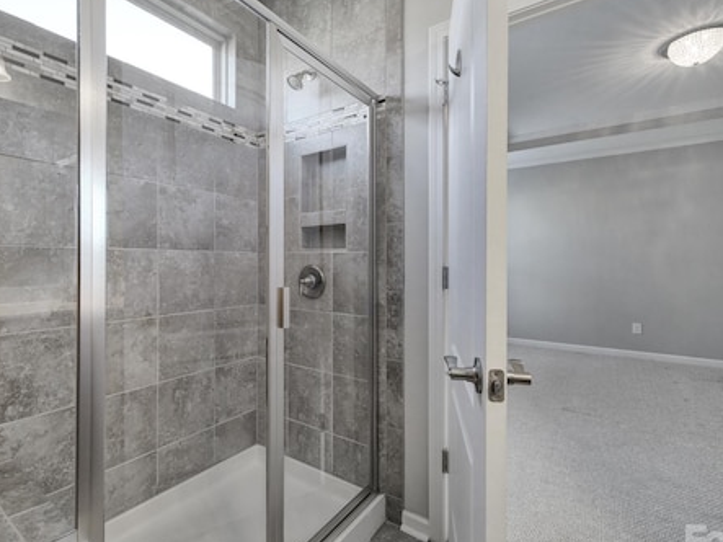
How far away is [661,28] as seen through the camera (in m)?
2.51

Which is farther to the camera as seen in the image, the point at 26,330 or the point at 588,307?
the point at 588,307

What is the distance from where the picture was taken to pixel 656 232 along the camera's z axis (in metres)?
4.58

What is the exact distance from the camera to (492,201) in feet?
2.38

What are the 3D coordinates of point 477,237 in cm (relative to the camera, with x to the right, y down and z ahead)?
(24, -7, 81)

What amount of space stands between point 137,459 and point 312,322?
0.96 meters

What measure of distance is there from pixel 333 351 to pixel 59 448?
1057mm

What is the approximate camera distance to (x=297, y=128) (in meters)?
1.52

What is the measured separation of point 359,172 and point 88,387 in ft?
4.38

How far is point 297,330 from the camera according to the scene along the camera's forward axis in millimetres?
1526

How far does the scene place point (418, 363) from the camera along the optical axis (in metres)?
1.64

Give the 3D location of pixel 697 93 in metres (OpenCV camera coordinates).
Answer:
(2.88, -1.53, 3.49)

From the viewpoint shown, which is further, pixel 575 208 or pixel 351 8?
pixel 575 208

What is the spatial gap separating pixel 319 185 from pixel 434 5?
34.3 inches

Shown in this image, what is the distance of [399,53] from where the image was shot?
167 cm

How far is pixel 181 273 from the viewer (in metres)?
1.70

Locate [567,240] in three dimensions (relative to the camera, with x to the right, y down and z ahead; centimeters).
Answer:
(265, -39, 512)

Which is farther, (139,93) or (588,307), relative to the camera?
(588,307)

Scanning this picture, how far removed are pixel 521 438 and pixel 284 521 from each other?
6.03ft

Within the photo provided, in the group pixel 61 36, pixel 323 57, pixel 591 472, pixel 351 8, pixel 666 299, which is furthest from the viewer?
pixel 666 299

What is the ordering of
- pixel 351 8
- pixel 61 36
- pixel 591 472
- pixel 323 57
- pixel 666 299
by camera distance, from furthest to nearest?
pixel 666 299
pixel 591 472
pixel 351 8
pixel 323 57
pixel 61 36

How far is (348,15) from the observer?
180cm

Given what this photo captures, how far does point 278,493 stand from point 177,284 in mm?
1008
